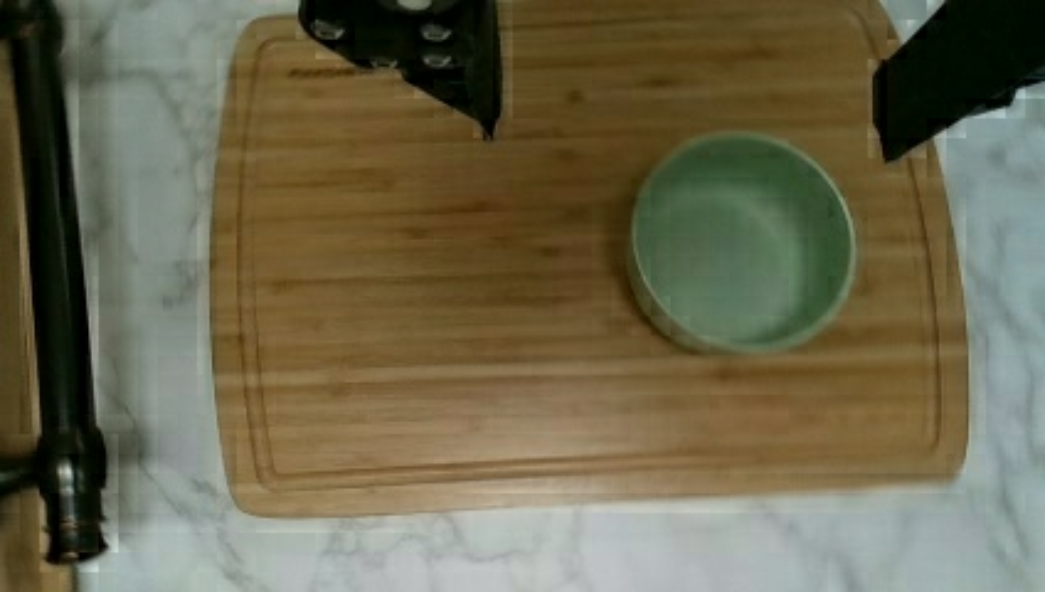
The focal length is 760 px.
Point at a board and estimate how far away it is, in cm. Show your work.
Location: (580, 260)
Edge pixels: (213, 269), (951, 230)
Size in the image = sqrt((951 - 213)^2 + (269 - 230)^2) = 739 px
Actual size: about 42.7 cm
Depth = focal length * actual size / size in the image = 760 * 42.7 / 739 = 43.9 cm
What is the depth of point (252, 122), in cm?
44.1
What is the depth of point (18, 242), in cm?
40.5
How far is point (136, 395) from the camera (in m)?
0.421
